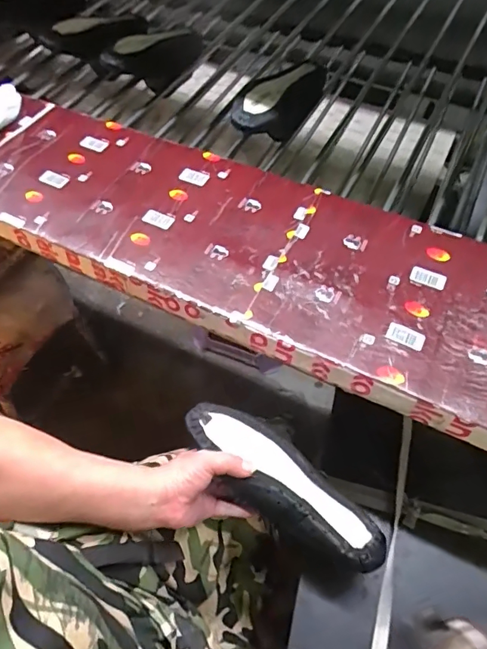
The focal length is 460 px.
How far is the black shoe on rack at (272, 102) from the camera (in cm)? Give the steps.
Opposite edges: (310, 62), (248, 135)
Physical span ≈ 15.4 cm
Span in the image = √((310 - 248)² + (135 - 62)²) = 96 px
Distance = focal length × physical span / span in the image = 460 × 15.4 / 96 = 73.8 cm
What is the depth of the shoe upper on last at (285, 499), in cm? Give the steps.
Opposite edges: (184, 420), (385, 554)
Physical span ≈ 29.7 cm
Span in the image = √((385 - 184)² + (554 - 420)²) = 242 px
Distance = focal length × physical span / span in the image = 460 × 29.7 / 242 = 56.5 cm
